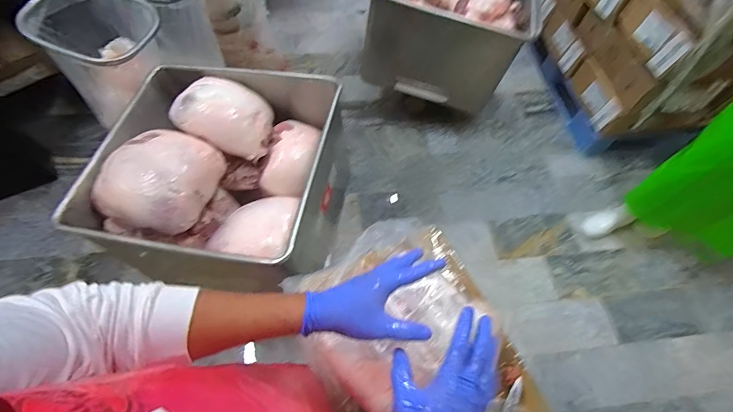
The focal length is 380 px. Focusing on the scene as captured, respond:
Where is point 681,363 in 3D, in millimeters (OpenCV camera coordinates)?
(1238, 621, 1482)

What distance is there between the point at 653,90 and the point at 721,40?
27.3 cm

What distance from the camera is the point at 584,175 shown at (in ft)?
6.36

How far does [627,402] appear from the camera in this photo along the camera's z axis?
1409 mm

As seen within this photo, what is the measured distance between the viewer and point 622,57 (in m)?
1.67

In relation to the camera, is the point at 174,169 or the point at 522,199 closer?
the point at 174,169

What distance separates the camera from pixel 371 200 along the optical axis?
182.3 cm

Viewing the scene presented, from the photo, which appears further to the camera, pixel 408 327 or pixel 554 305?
pixel 554 305

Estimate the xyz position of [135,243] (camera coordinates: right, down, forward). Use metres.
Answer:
(-0.580, 0.095, 0.949)

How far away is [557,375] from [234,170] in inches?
55.46

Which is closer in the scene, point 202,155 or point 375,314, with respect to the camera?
point 375,314

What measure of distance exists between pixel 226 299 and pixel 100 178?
83.3 cm

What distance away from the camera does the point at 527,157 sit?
6.368 ft

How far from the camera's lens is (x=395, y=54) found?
70.24 inches

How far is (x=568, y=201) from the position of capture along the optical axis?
6.074ft

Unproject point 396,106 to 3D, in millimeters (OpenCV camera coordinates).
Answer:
(162, -532, 2008)

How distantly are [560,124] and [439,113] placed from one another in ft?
2.30

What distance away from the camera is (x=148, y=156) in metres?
1.02

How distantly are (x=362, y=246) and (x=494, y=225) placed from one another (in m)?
1.07

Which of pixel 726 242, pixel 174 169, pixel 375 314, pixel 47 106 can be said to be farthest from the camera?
pixel 47 106

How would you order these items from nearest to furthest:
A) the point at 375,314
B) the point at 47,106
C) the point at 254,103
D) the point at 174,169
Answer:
the point at 375,314, the point at 174,169, the point at 254,103, the point at 47,106

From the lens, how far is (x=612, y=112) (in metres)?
1.73

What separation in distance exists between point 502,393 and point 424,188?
1212 mm
